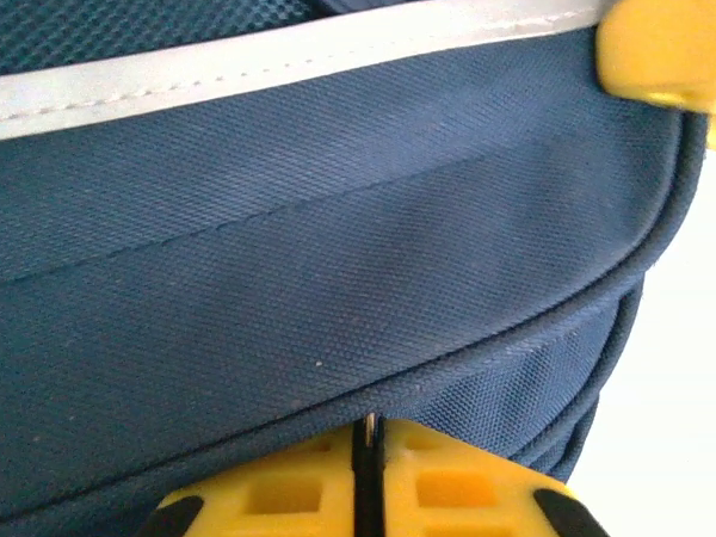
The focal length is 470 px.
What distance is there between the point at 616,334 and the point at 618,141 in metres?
0.05

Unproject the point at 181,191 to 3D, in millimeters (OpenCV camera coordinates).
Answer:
(-26, -11, 69)

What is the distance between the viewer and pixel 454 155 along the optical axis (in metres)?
0.09

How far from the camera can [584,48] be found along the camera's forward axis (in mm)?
92

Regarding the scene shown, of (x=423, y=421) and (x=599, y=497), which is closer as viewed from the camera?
(x=423, y=421)

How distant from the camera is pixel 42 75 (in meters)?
0.06

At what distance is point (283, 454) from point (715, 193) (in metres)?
0.33

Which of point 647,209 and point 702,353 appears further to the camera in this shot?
point 702,353

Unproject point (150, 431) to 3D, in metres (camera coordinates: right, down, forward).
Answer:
(-0.030, 0.023, 0.066)

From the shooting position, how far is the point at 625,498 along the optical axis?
0.703ft

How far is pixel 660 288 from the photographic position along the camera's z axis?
0.25 m

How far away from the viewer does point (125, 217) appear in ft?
0.22

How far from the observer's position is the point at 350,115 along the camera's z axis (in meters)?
0.07

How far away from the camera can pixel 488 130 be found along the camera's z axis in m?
0.09

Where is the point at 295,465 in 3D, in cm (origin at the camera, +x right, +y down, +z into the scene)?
(-1.0, 3.0, 7.1)

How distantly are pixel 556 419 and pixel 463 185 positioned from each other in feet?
0.20

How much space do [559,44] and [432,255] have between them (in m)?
0.05

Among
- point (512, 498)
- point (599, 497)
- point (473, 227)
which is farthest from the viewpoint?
point (599, 497)

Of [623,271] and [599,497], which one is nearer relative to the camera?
[623,271]

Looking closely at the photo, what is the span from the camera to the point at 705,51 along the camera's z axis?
3.05 inches

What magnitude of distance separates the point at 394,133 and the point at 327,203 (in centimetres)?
1.6

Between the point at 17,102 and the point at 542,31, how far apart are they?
8.7 centimetres

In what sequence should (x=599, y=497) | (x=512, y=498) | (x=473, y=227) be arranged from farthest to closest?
(x=599, y=497) → (x=473, y=227) → (x=512, y=498)
